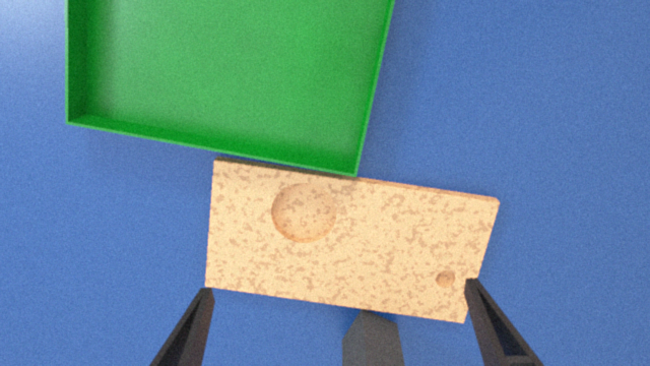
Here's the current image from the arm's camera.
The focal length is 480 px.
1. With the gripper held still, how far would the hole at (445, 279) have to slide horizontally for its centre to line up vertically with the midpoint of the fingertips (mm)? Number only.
116
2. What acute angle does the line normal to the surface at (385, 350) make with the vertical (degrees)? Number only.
90
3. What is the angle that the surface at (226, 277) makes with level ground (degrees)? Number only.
0
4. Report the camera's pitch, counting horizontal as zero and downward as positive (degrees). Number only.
70
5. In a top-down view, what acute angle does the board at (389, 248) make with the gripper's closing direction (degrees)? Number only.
11
